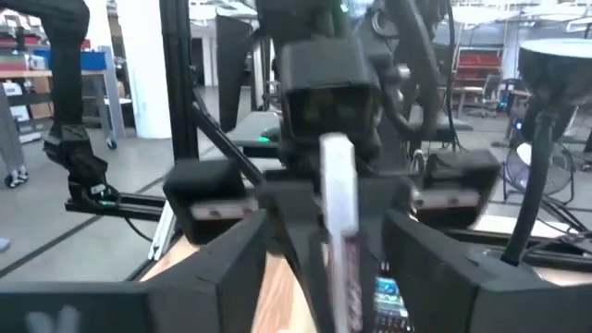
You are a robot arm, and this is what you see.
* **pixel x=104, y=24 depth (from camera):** 3.52 m.
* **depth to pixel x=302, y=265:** 0.13 m.
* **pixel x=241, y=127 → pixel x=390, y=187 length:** 1.00 m.
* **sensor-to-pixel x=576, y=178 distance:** 3.10 m.
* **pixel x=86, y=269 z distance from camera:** 1.65 m.
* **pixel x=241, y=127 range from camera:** 1.10 m.
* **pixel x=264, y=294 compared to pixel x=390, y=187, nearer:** Pixel x=390, y=187.
